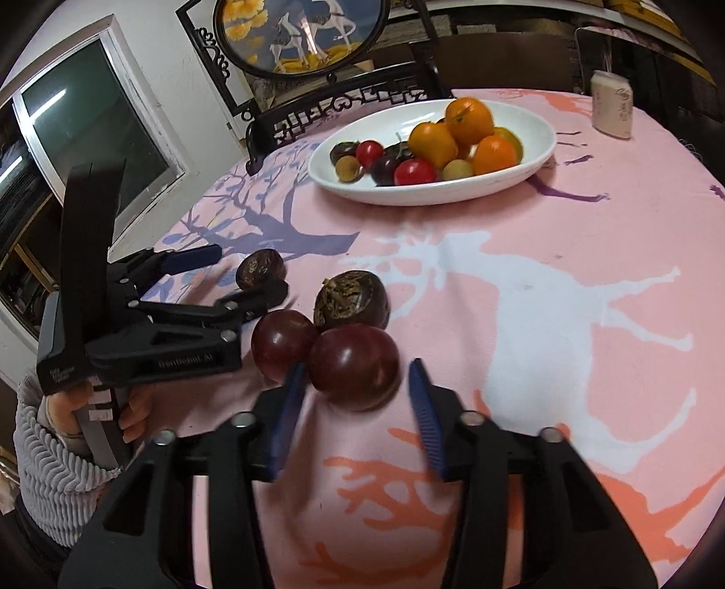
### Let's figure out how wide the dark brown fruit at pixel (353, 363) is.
0.039 meters

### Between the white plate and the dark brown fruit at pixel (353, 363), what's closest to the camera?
the dark brown fruit

